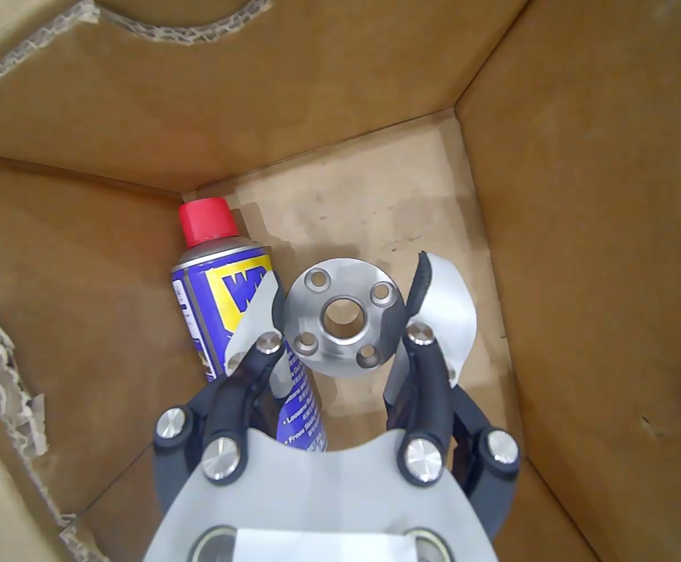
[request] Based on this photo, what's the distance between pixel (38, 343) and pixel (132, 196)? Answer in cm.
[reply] 10.0 centimeters
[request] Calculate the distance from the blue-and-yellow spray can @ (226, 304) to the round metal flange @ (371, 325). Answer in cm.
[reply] 8.7 centimeters
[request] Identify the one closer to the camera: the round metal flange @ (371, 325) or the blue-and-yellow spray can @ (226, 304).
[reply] The round metal flange
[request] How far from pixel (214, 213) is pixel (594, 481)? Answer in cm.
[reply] 27.1 centimeters
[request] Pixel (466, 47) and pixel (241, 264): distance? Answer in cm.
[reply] 15.6 centimeters
